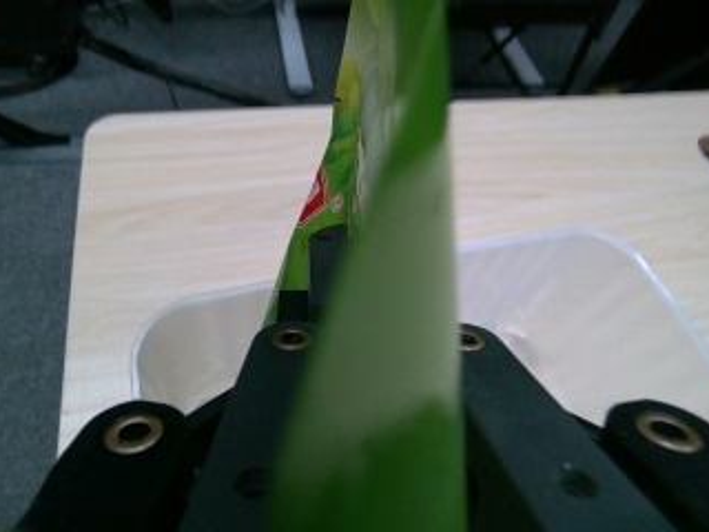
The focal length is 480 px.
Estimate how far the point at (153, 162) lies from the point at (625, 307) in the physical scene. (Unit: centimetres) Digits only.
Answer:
31.1
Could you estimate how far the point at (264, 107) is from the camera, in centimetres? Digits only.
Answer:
129.8
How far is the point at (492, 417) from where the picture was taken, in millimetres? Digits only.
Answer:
62
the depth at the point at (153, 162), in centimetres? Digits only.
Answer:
34.1
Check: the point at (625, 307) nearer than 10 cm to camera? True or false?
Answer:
False.
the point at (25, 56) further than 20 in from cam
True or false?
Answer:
True.
